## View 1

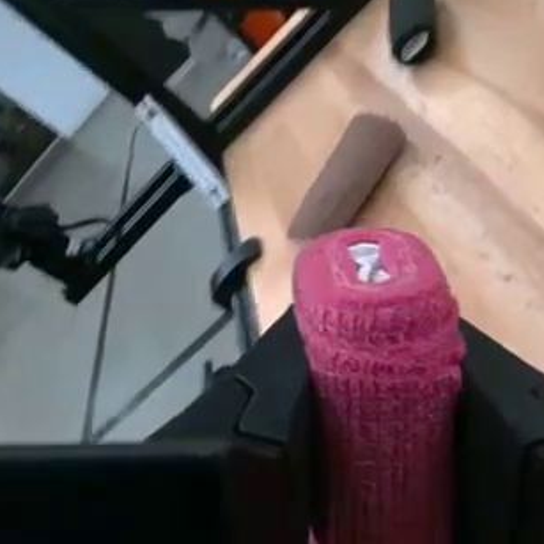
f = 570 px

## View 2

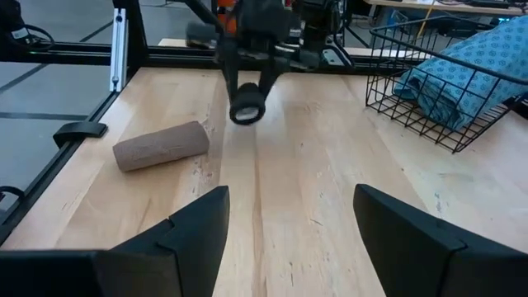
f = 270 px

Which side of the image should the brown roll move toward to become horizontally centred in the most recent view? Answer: Right
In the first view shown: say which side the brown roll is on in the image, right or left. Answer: Right
